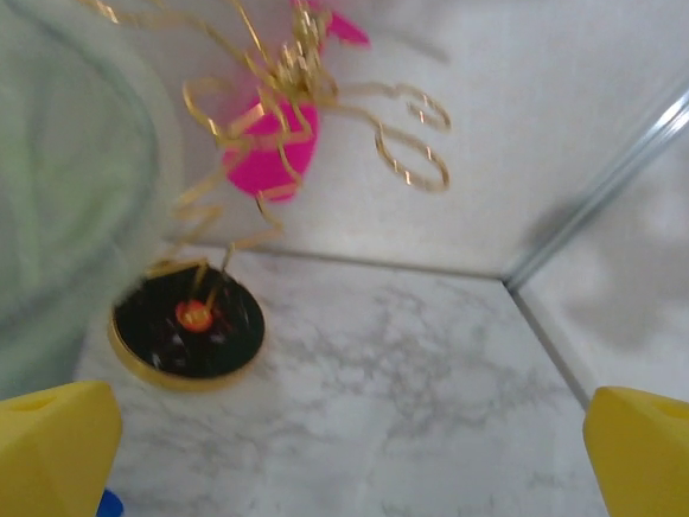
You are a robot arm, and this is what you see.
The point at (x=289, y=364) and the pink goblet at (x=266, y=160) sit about 0.22 metres from each other.
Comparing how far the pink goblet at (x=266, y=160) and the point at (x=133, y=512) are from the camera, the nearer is the point at (x=133, y=512).
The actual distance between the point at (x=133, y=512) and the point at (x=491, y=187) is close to 0.58 metres.
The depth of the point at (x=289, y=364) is 0.51 metres.
